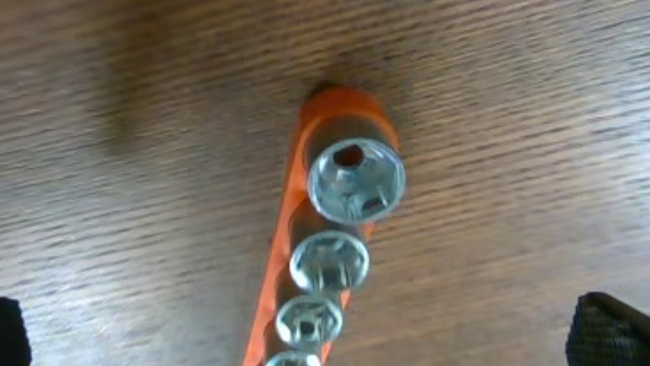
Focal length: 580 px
how should u move the fingers to reach the orange socket rail at (341, 101) (side, height, depth)
a: 1 centimeter right; 3 centimeters up; 2 centimeters forward b: 1 centimeter right; 3 centimeters down; 2 centimeters forward
a
